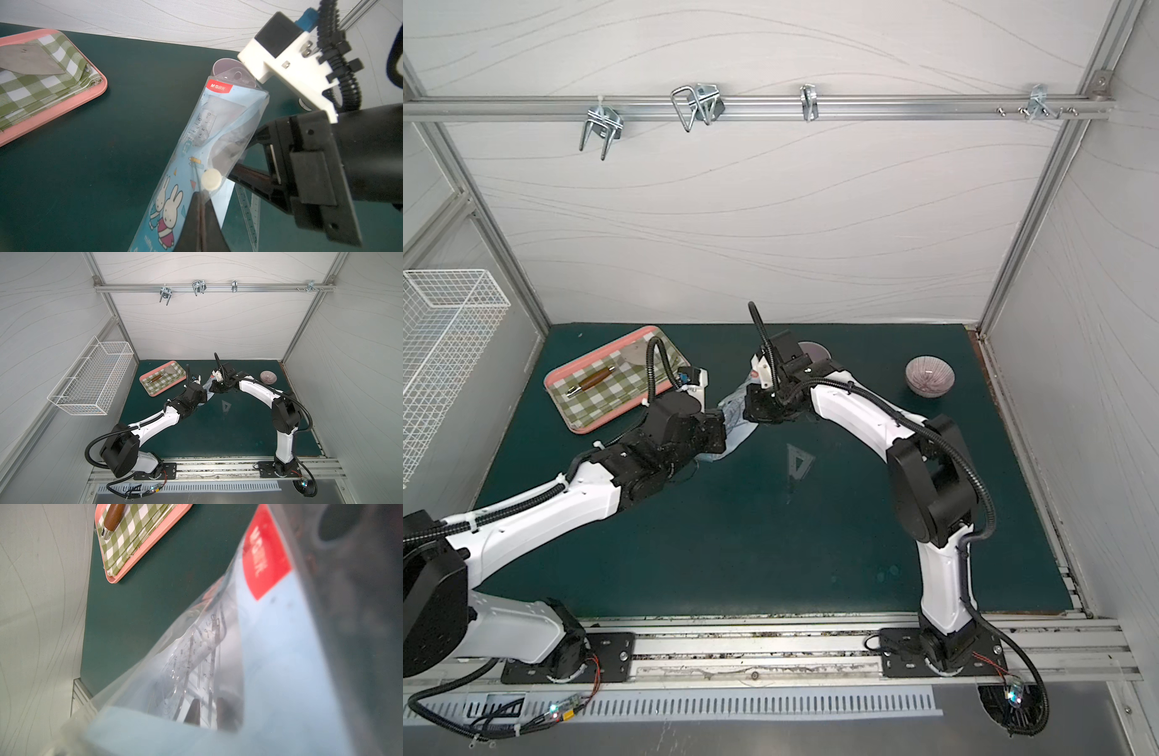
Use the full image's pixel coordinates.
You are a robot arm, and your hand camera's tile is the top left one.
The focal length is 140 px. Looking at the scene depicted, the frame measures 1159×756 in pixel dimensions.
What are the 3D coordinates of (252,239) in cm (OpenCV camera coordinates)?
(9.1, 18.5, 23.9)

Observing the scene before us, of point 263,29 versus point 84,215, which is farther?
point 84,215

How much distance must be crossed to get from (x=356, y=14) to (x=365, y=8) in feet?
0.07

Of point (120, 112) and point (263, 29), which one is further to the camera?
point (120, 112)

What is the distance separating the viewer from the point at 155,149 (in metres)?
0.27

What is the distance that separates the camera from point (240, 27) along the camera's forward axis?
46.2 cm

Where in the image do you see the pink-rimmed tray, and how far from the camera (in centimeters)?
[71,105], 25.8 centimeters

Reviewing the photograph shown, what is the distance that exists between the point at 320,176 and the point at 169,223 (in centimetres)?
10.4

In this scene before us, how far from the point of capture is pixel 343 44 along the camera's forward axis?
10.3 cm

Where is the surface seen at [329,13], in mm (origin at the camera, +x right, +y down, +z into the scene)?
(97, -76, 105)

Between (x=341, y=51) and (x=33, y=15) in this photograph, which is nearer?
(x=341, y=51)

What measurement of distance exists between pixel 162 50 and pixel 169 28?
0.07 m

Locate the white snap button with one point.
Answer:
[211,180]

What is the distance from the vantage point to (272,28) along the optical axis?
109mm

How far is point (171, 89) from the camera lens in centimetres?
34.9

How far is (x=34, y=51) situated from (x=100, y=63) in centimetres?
10.9

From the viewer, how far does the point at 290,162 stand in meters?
0.10

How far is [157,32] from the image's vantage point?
0.42 meters

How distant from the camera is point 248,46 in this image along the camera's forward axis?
0.12 m
